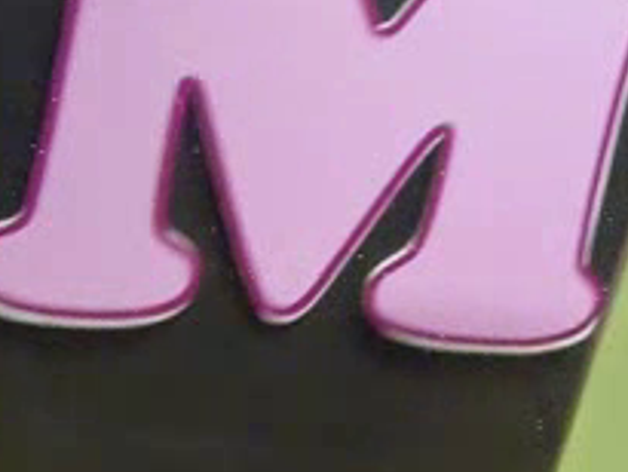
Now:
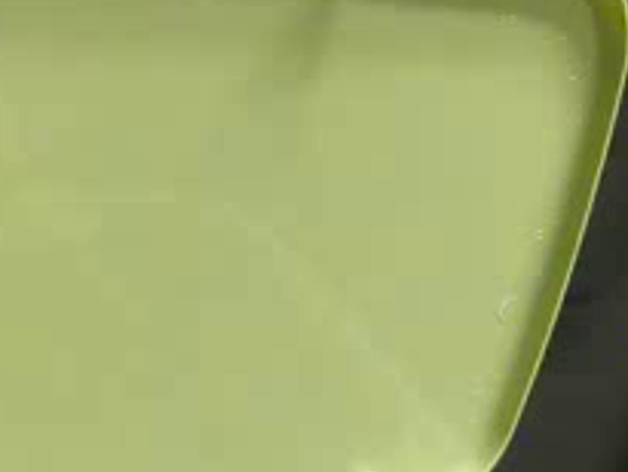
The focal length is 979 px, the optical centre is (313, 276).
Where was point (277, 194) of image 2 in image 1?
out of view
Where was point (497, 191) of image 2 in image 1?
out of view
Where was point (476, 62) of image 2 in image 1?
out of view
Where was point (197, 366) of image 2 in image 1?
out of view
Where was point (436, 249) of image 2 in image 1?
out of view
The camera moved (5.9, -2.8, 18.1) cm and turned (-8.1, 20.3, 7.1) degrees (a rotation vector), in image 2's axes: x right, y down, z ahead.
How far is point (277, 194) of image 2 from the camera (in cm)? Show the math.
Same point in image 1: out of view, so can't triangulate
Depth by eye ≈ 22.2 cm
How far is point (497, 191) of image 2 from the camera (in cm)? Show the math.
Same point in image 1: out of view, so can't triangulate
Depth by eye ≈ 26.5 cm
